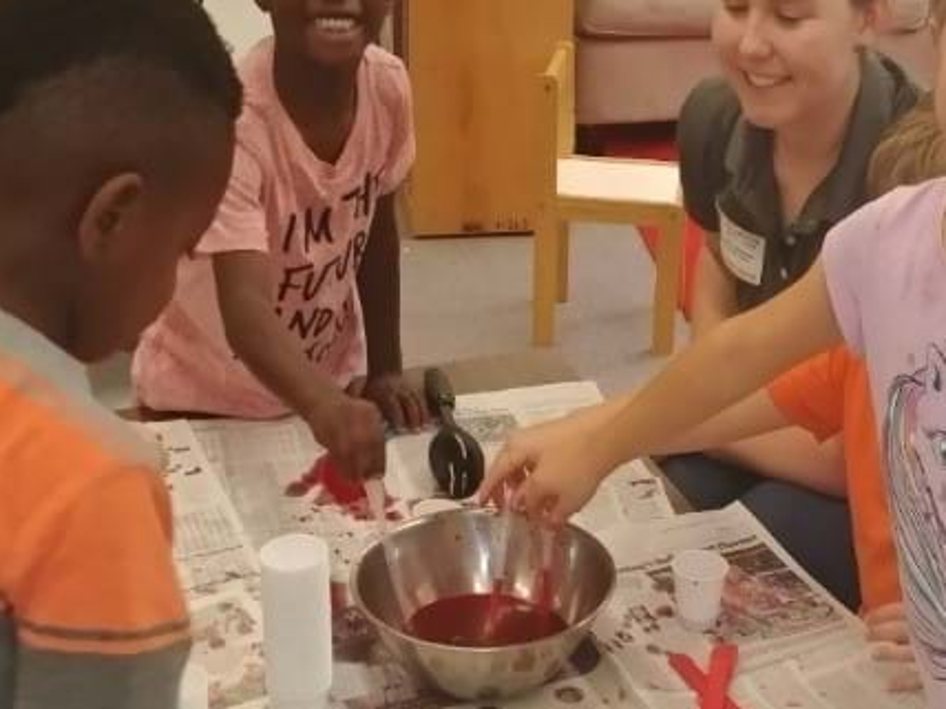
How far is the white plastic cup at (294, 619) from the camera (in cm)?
125.2
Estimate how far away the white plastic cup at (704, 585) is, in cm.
140.0
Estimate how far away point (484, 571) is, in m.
1.44
